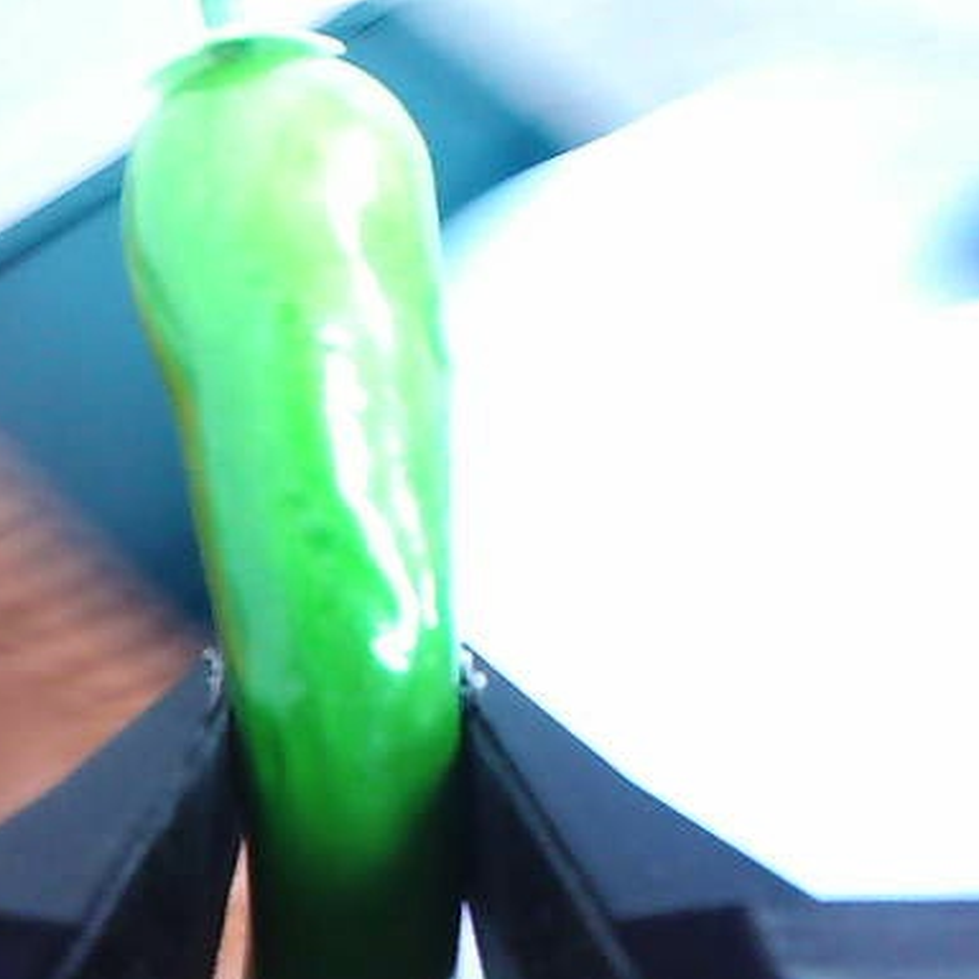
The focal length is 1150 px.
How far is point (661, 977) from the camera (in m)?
0.067
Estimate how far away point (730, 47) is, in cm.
47.1
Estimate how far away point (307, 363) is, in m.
0.097
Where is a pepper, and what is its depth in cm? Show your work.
Pixel: (297, 475)
Endpoints: (193, 483), (447, 464)
Size in pixels = √((447 − 193)² + (483 − 464)²) = 255 px
Physical size ≈ 2.3 cm
Distance from the camera = focal length × physical size / size in pixels = 1150 × 2.3 / 255 = 10.4 cm
